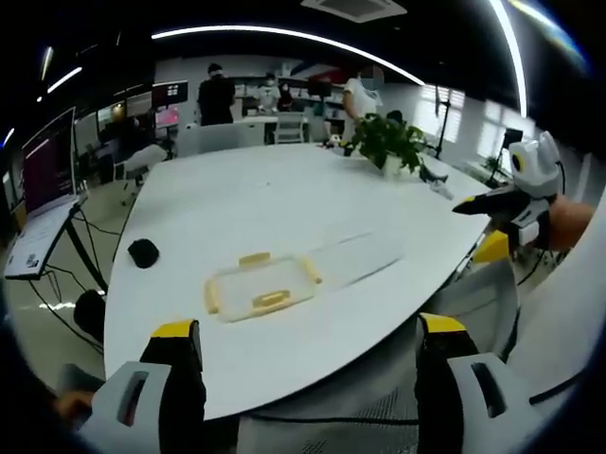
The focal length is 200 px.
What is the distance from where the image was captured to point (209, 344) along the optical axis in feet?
0.757

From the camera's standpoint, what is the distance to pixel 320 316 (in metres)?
0.298

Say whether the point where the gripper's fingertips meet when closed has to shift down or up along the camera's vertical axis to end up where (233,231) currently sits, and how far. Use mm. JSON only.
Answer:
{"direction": "up", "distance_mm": 43}

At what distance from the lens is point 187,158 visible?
3.041 feet

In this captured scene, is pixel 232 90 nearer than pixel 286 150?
No

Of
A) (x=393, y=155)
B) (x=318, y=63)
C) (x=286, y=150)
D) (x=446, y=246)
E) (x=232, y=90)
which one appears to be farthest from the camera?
(x=318, y=63)

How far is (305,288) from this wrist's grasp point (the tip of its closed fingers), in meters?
0.222

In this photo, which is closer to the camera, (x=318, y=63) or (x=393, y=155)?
(x=393, y=155)

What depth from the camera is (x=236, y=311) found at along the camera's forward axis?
28.6cm

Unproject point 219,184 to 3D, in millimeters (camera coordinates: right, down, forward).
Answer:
(-315, -152, 652)

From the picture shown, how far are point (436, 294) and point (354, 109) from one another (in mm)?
1704

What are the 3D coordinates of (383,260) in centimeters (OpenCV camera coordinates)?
(16.7, 7.2, 41.8)

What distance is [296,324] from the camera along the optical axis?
282 millimetres

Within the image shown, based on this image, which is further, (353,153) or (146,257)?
(353,153)

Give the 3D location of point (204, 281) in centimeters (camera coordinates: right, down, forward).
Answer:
(-18.9, 9.8, 32.5)

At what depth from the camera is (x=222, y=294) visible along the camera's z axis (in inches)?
12.07

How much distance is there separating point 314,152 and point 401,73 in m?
5.396

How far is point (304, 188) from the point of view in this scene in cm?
67.7

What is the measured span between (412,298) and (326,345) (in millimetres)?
195

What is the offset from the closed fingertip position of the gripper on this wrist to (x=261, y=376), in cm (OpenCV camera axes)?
(-5.8, 14.7, 8.2)

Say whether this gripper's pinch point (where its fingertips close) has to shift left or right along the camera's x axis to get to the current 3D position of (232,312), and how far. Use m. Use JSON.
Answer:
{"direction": "left", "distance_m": 0.117}

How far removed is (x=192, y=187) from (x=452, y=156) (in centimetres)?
558.5

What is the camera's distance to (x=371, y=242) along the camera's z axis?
468 millimetres

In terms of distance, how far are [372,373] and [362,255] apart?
0.252 metres

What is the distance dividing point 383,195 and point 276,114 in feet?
9.716

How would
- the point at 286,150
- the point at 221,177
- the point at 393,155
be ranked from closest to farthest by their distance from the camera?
the point at 221,177, the point at 393,155, the point at 286,150

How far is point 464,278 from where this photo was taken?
0.297m
